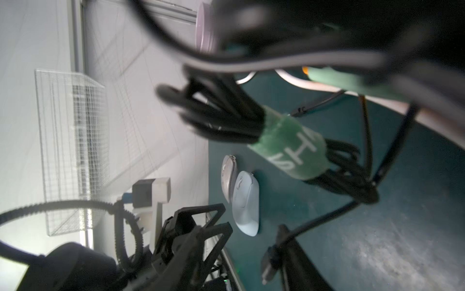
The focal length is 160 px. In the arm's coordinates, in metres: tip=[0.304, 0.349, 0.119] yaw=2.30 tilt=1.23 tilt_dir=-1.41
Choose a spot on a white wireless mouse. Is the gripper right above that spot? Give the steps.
White wireless mouse: at (246, 187)
Where the gripper would land: (359, 211)
Offset right in the picture ≈ -0.157 m
Offset up in the picture ≈ -0.006 m, ignoring height (the point only appears above the landing spot because of the viewpoint)
Picture right, in the arm's axes = (cos(yaw), sin(yaw)) = (cos(2.30), sin(2.30)) = (-0.666, 0.746)
Picture up, in the arm's axes = (-sin(yaw), cos(yaw)) = (-0.746, -0.666)
Move = offset right × picture right + offset up × picture up = -0.157 × (-0.666, 0.746) + (-0.006) × (-0.746, -0.666) = (0.109, -0.113) m
Target = tip + move = (0.304, 0.349) + (0.109, -0.113) = (0.413, 0.236) m
Length of the move = √(0.109² + (-0.113)²) = 0.157 m
Lined up (within 0.02 m)? 0.157 ≥ 0.02, so no
